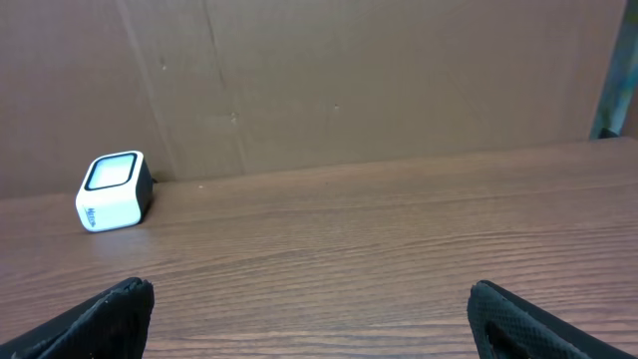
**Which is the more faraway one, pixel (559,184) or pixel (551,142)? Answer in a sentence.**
When pixel (559,184) and pixel (551,142) are compared by camera distance, the farther is pixel (551,142).

